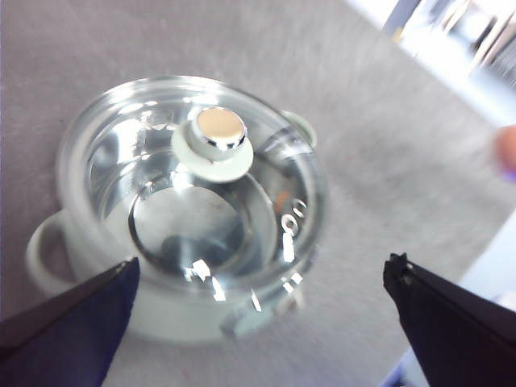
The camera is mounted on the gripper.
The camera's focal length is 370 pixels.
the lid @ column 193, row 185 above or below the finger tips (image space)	above
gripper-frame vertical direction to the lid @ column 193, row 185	down
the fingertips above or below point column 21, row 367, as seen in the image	above
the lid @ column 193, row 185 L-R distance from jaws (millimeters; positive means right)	-89
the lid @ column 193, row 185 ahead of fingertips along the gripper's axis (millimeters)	326
